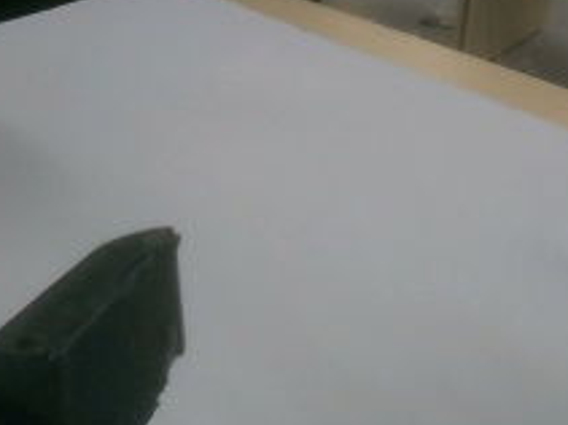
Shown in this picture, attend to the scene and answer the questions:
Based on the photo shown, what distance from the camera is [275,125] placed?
15.40 inches

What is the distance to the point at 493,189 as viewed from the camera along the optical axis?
1.076 ft

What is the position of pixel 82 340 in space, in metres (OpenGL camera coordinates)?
(-0.022, -0.014, -0.069)

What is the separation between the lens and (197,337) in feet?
0.842

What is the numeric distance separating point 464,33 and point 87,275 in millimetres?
1872

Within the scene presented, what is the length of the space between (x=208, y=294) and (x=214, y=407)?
6.0 cm

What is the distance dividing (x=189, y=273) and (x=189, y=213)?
0.045m

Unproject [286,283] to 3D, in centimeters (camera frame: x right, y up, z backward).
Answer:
(0.2, -3.4, -27.9)

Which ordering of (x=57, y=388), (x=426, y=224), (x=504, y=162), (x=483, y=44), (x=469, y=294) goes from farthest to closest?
(x=483, y=44) > (x=504, y=162) > (x=426, y=224) > (x=469, y=294) > (x=57, y=388)

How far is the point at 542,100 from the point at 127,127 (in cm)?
30.7

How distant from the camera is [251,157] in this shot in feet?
1.189

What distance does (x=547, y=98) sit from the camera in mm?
442

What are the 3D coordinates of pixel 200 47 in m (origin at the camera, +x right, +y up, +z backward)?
(-0.066, 0.134, -0.486)

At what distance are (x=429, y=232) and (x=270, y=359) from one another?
111mm

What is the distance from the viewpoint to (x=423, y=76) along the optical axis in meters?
0.439

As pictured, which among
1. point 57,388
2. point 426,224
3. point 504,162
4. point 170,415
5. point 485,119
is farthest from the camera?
point 485,119

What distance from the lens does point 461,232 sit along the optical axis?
11.83 inches

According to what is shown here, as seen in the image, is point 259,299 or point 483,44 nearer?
point 259,299

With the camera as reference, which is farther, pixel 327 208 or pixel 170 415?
pixel 327 208

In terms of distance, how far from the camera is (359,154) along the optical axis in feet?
1.186

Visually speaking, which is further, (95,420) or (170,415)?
(170,415)

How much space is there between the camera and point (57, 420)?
66 millimetres

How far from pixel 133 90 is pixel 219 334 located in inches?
9.34
